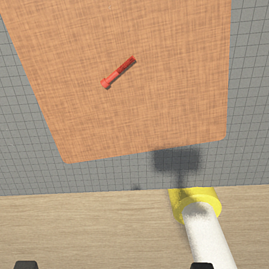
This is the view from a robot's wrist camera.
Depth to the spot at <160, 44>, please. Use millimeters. The spot at <160, 44> lies at roughly 313 mm from the camera.
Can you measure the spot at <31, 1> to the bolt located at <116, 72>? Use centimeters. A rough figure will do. The spot at <31, 1> and the bolt located at <116, 72> are 13 cm apart.
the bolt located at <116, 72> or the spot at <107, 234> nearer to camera Out of the bolt located at <116, 72> and the spot at <107, 234>, closest to the camera is the bolt located at <116, 72>.
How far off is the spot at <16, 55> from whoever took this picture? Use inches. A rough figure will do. The spot at <16, 55> has a depth from the camera of 12 in.
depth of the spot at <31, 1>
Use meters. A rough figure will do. The distance between the lens and the spot at <31, 1> is 0.28 m.
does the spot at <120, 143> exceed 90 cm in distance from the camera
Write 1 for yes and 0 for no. 0
